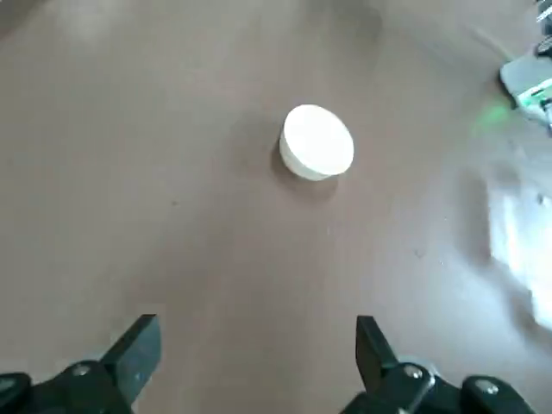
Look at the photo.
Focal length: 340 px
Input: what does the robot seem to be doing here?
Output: maybe reaching to pick something up
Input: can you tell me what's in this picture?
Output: it's a view past two black gripper fingers of a smooth brownish surface, with a few things resting on it and some bright glare on the right.
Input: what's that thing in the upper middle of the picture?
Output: it looks like a small white bowl or cup.
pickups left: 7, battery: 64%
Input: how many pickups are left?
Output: there are 7 pickups left.
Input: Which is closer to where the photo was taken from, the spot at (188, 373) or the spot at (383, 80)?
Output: the spot at (188, 373)
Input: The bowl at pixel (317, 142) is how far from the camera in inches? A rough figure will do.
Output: 20 inches
